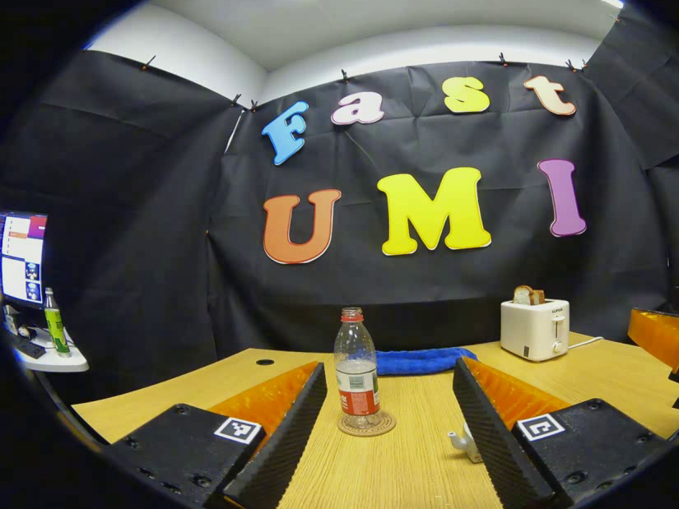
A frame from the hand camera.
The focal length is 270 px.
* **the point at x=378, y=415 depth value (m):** 0.322
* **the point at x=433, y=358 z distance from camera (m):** 0.577
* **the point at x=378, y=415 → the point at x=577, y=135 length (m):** 1.153
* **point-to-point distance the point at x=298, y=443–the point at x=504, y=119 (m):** 1.102
